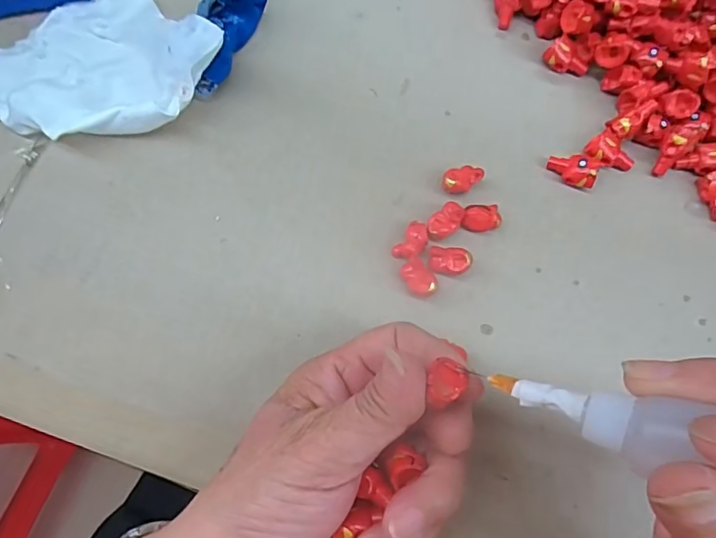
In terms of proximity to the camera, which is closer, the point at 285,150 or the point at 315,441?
the point at 315,441

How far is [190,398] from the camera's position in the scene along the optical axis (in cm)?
25.2

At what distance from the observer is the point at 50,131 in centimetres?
26.7

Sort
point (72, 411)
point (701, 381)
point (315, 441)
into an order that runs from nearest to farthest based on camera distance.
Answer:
1. point (701, 381)
2. point (315, 441)
3. point (72, 411)

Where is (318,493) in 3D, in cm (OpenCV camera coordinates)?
(-1.3, 7.7, 17.8)

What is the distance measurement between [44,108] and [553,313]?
284mm

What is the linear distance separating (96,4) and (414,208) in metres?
0.222

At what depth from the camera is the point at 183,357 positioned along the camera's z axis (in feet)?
0.842

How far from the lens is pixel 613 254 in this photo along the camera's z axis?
275 millimetres

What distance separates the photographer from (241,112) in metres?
0.290

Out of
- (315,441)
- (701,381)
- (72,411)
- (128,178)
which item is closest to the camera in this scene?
(701,381)

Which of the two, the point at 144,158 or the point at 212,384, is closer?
the point at 212,384

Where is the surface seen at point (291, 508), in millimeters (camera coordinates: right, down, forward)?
(-22, 80, 175)

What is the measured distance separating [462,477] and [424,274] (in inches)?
3.95

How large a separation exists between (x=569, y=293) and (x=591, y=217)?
4.5cm

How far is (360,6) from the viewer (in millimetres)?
314

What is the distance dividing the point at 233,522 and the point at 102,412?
0.366 feet

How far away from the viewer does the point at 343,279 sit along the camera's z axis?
26.8cm

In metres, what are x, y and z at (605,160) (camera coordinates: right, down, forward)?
(0.134, -0.058, 0.283)

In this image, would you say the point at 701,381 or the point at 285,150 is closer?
the point at 701,381

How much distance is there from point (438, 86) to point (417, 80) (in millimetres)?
13

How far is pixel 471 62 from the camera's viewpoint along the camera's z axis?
0.310 m

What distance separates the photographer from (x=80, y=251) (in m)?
0.268
